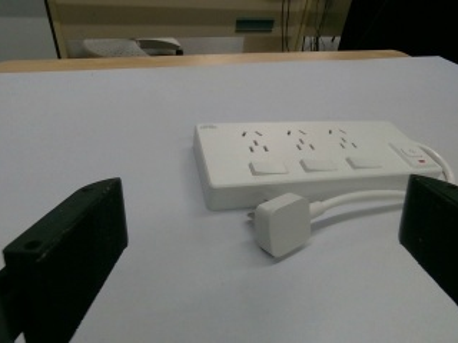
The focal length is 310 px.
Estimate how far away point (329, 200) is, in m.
0.229
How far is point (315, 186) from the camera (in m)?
0.247
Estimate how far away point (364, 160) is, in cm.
26.8
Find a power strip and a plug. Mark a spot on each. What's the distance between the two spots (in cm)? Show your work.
Power strip: at (318, 160), depth: about 25.9 cm
Plug: at (282, 215), depth: about 20.0 cm
Difference in the image plane: about 5.4 cm
Depth difference = 25.9 - 20.0 = 5.9 cm
Straight-line distance = sqrt(difference in the image plane^2 + depth difference^2) = sqrt(5.4^2 + 5.9^2) = 8.0 cm
